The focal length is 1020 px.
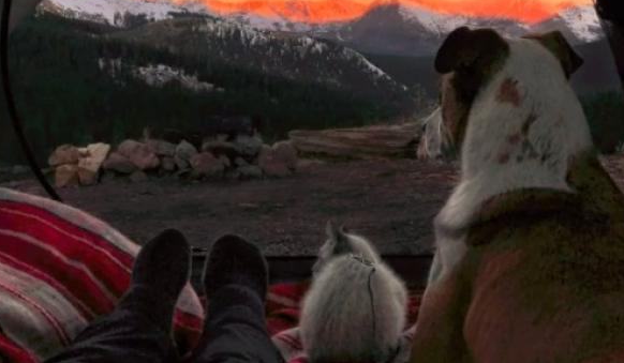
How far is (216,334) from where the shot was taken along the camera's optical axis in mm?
1786

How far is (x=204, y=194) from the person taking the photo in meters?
3.48

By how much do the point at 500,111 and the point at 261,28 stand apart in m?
2.00

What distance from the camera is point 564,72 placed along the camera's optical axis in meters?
1.77

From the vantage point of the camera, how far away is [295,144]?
3.50 m

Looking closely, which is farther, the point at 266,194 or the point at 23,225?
the point at 266,194

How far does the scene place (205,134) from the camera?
3456mm

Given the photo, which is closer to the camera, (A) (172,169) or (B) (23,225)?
(B) (23,225)

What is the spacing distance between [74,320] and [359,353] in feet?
2.00

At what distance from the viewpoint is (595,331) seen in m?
1.29

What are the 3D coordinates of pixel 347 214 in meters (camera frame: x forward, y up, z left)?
(3.50, -0.11, -0.12)

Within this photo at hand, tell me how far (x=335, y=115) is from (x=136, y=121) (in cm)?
67

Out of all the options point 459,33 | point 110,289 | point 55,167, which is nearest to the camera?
point 459,33

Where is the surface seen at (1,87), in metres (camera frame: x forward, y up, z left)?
(3.08, 0.28, 0.93)

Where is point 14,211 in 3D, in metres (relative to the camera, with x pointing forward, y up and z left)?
(2.45, -0.07, 0.71)

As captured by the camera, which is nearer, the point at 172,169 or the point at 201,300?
the point at 201,300

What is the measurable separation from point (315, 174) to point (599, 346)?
2.26 meters

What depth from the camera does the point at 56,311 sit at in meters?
2.10

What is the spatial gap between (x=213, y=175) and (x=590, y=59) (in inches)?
50.4

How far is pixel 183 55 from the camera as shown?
3.49 metres

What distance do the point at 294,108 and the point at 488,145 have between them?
1887mm

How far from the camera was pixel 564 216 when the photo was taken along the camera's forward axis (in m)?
1.54

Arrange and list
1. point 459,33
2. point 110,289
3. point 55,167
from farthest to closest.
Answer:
1. point 55,167
2. point 110,289
3. point 459,33
